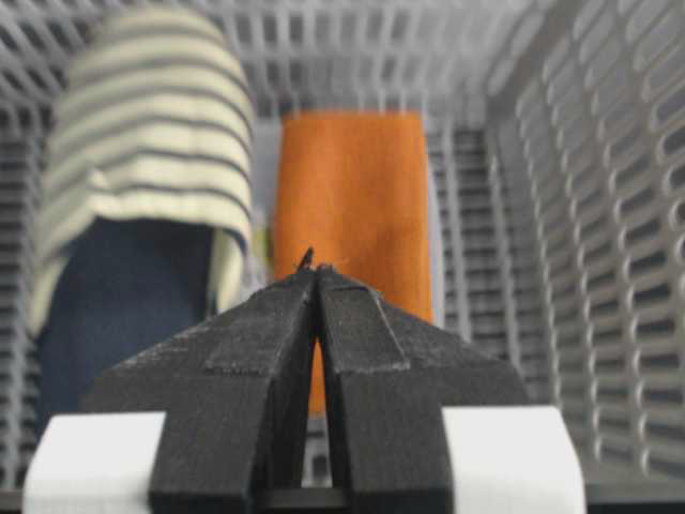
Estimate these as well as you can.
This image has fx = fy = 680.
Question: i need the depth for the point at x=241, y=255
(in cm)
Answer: About 34.1 cm.

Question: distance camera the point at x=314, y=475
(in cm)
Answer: About 39.6 cm.

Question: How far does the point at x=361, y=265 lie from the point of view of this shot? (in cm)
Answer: About 34.1 cm.

